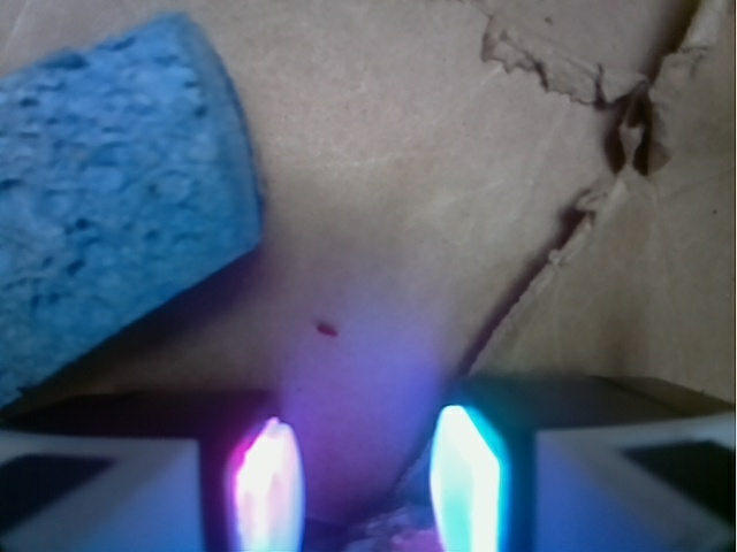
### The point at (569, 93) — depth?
6.0 cm

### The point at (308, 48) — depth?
5.5 cm

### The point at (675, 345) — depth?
7.0 cm

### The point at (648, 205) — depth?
6.5 cm

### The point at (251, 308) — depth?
6.3 cm

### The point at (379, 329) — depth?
6.6 cm

